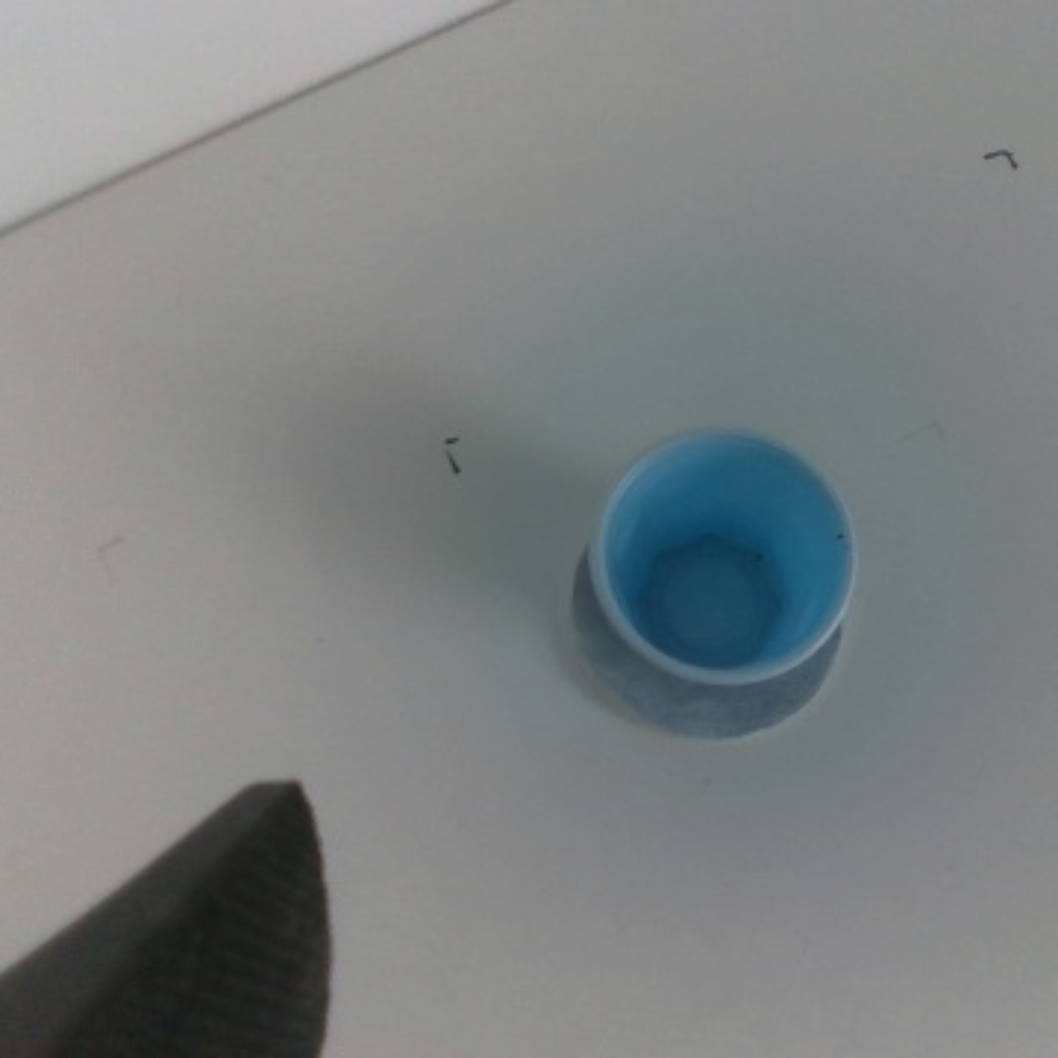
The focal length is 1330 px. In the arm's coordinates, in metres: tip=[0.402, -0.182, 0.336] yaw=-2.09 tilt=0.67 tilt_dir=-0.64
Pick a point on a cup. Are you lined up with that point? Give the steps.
Cup: at (718, 577)
Spot straight below the gripper: (632, 930)
Gap right in the image ≈ 0.030 m
Gap up in the image ≈ 0.111 m
Image right, in the arm's axes = (cos(yaw), sin(yaw)) = (cos(-2.09), sin(-2.09)) = (-0.496, -0.868)
Image up, in the arm's axes = (-sin(yaw), cos(yaw)) = (0.868, -0.496)
Move = gap right × image right + gap up × image up = 0.030 × (-0.496, -0.868) + 0.111 × (0.868, -0.496) = (0.081, -0.081) m
New position = tip + move = (0.402, -0.182) + (0.081, -0.081) = (0.483, -0.263) m
Length of the move = √(0.081² + (-0.081)²) = 0.115 m
Lined up (within 0.02 m)? 0.115 ≥ 0.02, so no
